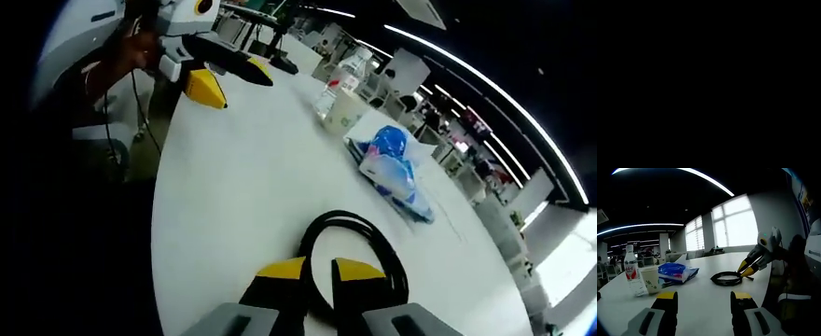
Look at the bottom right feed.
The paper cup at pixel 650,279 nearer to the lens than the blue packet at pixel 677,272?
yes

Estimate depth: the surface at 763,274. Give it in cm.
It's about 28.1 cm away.

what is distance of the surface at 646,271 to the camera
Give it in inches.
Depth: 7.5 in.

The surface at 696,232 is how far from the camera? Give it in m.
4.199 m or so.

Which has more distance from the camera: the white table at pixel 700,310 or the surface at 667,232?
I'd go with the surface at 667,232.

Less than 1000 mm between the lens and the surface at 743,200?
no

